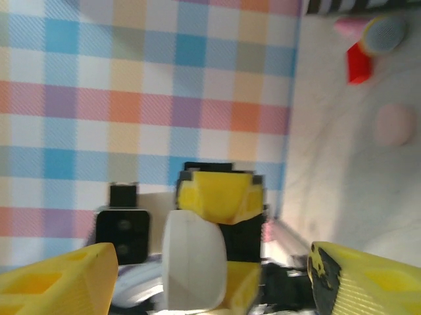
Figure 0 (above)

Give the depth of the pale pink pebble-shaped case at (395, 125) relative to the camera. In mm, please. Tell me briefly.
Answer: 350 millimeters or so.
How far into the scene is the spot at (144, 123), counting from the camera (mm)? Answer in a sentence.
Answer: The depth is 743 millimeters.
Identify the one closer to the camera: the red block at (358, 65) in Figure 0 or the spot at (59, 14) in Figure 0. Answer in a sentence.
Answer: It's the red block at (358, 65) in Figure 0.
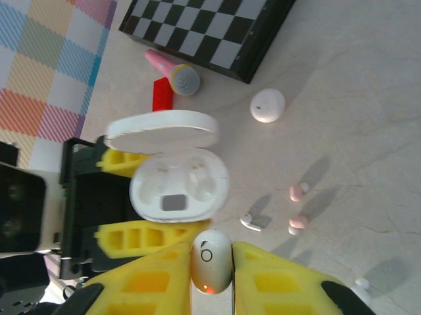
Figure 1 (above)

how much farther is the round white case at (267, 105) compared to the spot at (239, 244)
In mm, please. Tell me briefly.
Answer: Close to 272 millimeters.
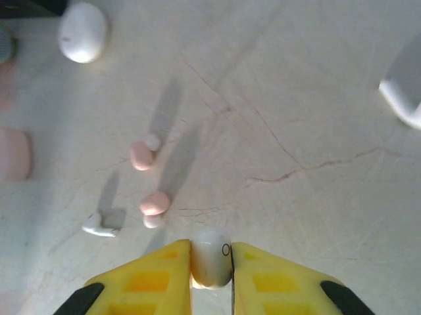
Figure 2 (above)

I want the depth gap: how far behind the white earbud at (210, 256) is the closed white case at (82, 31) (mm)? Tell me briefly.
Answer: Around 127 millimeters, I think.
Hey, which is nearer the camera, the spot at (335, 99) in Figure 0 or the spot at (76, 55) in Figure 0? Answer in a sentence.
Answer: The spot at (335, 99) in Figure 0 is in front.
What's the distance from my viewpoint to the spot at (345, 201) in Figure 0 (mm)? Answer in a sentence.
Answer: Its depth is about 477 millimeters.
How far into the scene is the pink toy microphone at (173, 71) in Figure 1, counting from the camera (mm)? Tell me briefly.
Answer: About 435 millimeters from the camera.
